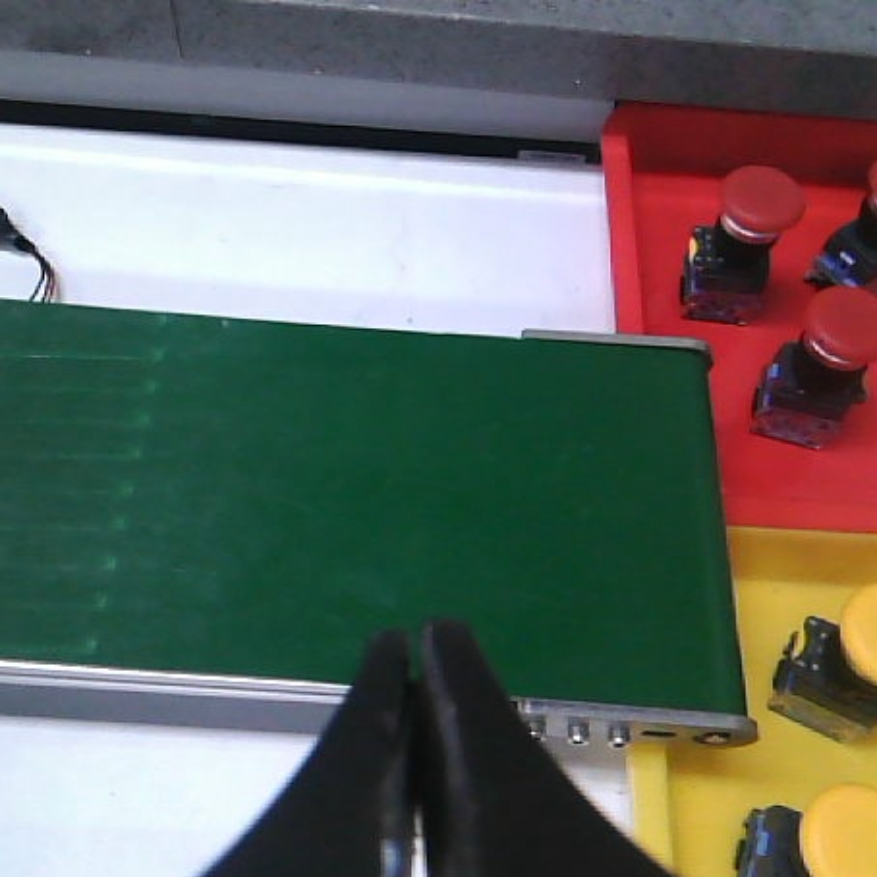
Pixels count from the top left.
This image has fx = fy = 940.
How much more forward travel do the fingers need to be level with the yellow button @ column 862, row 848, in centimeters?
Approx. 12.3 centimeters.
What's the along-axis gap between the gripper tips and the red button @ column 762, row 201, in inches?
Approx. 13.0 inches.
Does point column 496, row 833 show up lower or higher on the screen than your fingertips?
Lower.
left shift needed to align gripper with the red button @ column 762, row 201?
No.
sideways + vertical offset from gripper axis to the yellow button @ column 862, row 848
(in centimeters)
Right by 13.2 centimeters, down by 14.2 centimeters.
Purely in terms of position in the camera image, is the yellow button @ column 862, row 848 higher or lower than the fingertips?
Lower.
